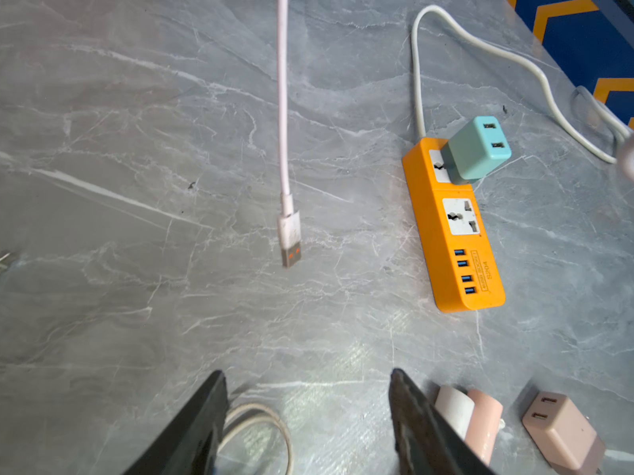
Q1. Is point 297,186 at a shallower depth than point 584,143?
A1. yes

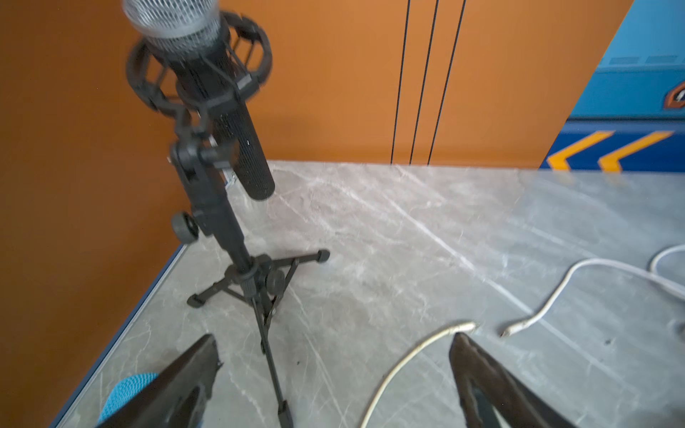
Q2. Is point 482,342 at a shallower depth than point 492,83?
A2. yes

